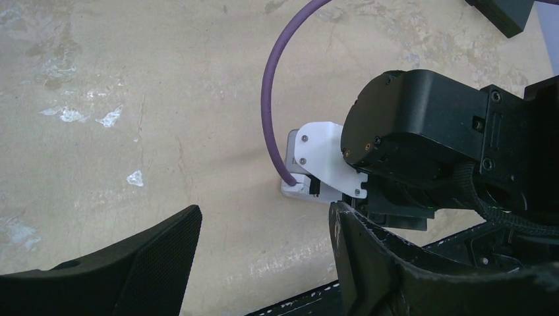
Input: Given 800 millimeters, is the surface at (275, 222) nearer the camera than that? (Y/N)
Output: Y
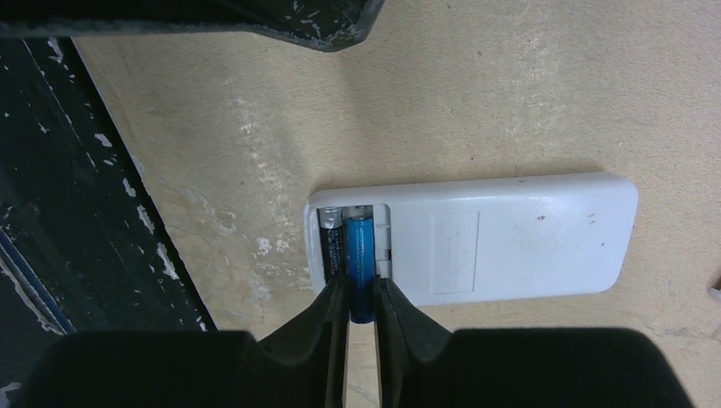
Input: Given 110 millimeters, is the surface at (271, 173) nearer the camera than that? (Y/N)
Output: N
